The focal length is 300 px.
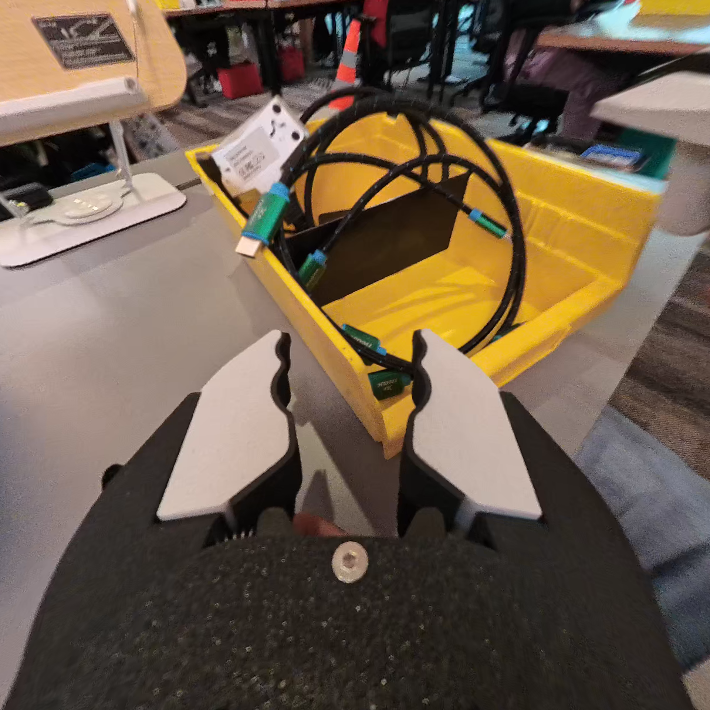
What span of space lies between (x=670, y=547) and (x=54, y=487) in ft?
1.37

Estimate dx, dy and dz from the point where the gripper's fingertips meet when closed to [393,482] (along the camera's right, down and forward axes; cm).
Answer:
(2.5, 8.7, 3.7)

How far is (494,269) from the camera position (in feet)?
0.89

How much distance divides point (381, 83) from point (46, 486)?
357.4 centimetres

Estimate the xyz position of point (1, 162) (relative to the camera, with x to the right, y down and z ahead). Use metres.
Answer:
(-1.389, -0.757, 1.169)

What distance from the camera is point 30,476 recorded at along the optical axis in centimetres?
19.3

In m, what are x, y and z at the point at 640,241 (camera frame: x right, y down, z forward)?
(0.170, -0.067, 0.177)

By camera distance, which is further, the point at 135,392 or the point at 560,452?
the point at 135,392

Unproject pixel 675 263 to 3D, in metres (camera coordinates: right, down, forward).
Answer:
(0.313, -0.090, 0.292)

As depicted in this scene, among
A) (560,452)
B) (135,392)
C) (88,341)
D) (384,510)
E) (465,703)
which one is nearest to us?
(465,703)

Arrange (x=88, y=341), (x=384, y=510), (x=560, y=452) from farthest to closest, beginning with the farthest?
(x=88, y=341) → (x=384, y=510) → (x=560, y=452)

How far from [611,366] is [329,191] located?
1.007 ft

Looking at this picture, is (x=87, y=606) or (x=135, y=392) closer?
(x=87, y=606)

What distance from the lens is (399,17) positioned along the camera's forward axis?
2105mm

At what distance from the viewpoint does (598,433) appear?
27.5 cm

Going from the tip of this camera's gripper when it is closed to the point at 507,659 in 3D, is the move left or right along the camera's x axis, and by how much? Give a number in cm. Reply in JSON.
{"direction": "right", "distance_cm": 2.2}

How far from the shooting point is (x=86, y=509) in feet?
0.59

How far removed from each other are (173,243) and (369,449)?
34.6cm

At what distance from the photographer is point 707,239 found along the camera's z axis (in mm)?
1277

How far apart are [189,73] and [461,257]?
5828 millimetres

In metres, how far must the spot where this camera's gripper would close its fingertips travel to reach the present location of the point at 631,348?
0.23

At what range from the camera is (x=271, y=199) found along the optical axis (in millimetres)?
154

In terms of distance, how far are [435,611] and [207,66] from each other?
202.84 inches

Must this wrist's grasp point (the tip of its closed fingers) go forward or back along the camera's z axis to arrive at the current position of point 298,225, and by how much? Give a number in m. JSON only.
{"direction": "forward", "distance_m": 0.106}

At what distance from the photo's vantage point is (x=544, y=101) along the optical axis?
1.53 meters

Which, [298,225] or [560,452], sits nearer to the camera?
[560,452]

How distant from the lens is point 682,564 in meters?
0.20
